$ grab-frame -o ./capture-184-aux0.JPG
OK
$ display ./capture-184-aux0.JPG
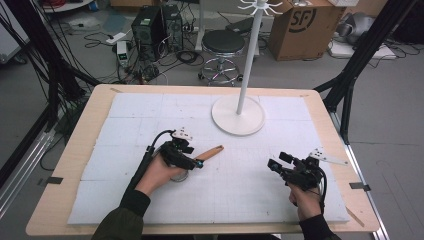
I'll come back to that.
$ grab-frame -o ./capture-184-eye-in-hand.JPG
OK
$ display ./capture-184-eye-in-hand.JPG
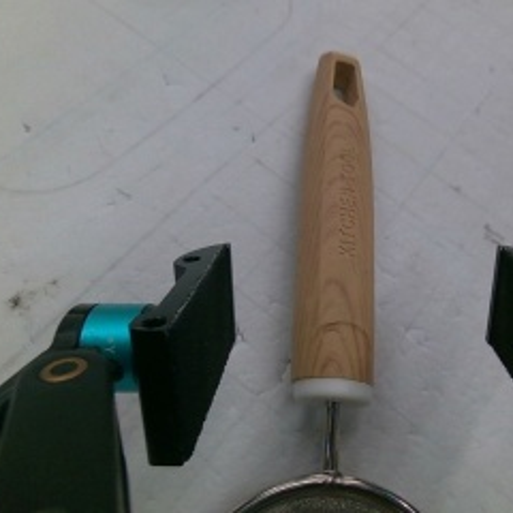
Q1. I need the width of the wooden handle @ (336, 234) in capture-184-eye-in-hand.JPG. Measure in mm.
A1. 22 millimeters

